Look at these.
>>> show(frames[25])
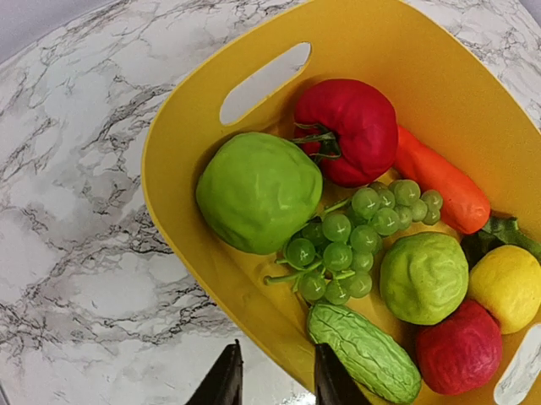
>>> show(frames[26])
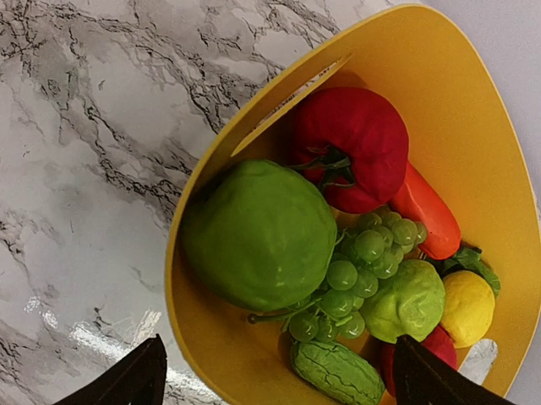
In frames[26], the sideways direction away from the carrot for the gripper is left.
